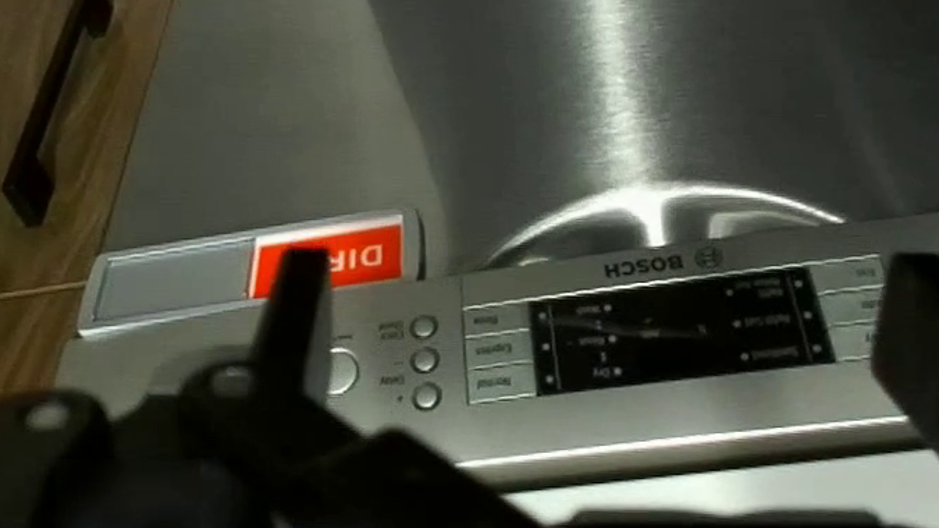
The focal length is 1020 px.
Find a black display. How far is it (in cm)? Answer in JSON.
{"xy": [728, 325], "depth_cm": 42.8}
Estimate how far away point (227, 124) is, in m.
0.608
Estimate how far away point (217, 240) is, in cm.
53.2
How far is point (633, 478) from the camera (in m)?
0.417
